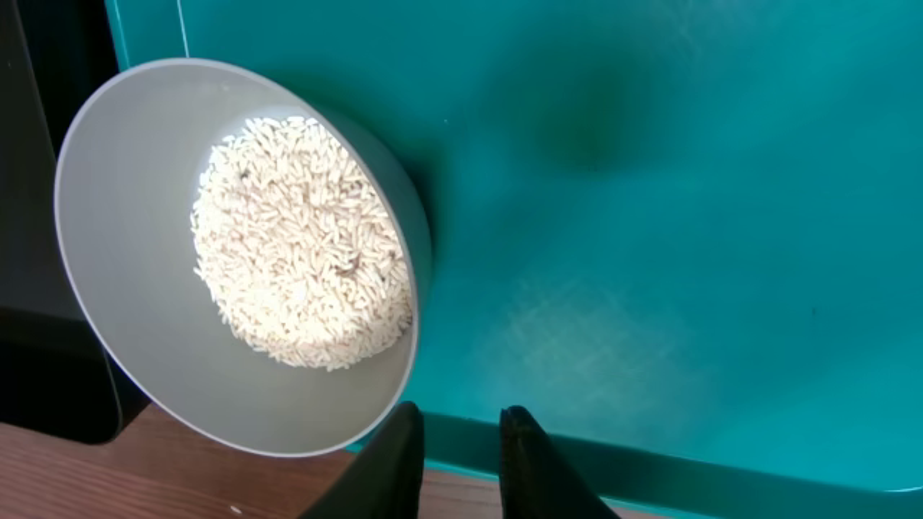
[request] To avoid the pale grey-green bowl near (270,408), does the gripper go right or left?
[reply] right
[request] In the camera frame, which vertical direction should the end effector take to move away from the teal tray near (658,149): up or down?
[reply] down
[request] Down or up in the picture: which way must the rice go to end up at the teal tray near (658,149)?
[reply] up
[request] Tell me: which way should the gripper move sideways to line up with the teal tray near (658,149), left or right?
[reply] right
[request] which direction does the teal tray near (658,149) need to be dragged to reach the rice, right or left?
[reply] left
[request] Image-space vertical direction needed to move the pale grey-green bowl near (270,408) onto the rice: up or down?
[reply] up
